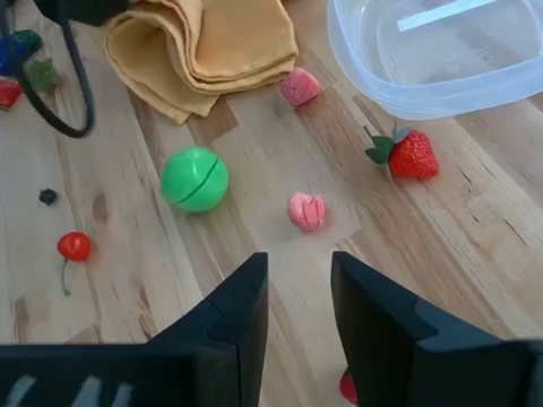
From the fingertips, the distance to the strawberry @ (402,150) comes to 15.7 cm.
